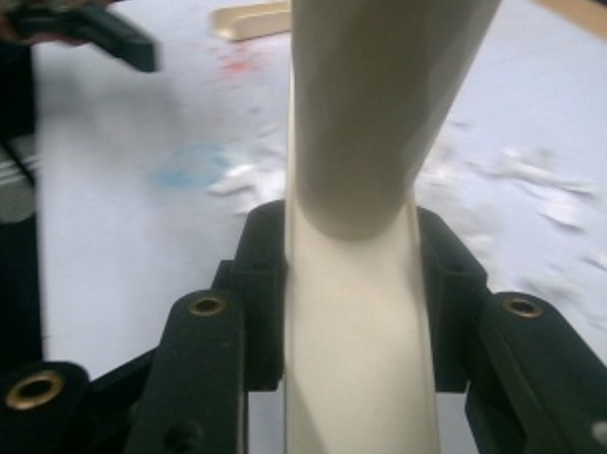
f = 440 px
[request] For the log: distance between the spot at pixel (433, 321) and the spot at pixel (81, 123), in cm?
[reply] 33.4 centimeters
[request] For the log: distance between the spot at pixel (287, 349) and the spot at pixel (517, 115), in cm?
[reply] 31.7 centimeters
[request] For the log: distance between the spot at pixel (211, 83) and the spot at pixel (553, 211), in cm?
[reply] 27.6 centimeters
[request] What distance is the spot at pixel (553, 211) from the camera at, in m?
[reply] 0.267 meters
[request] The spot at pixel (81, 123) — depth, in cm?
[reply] 33.5 centimeters
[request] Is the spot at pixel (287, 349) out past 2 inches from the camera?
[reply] yes
